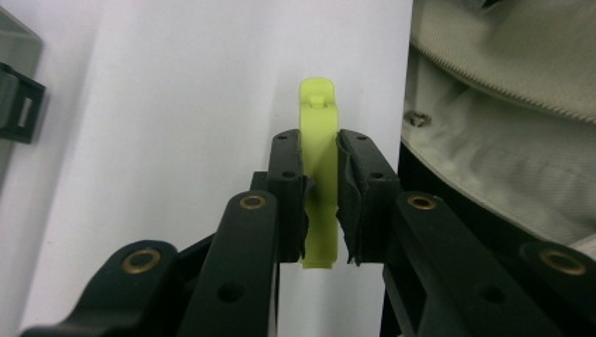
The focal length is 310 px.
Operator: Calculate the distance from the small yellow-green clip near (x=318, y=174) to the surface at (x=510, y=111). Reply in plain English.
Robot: Straight-line distance, the small yellow-green clip near (x=318, y=174) to the surface at (x=510, y=111): 0.147 m.
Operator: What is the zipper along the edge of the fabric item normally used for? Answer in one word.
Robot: Closing
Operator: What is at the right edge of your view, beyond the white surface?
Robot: It is a beige fabric item, which looks like an open bag or pouch.
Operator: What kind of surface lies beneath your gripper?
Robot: A plain white surface
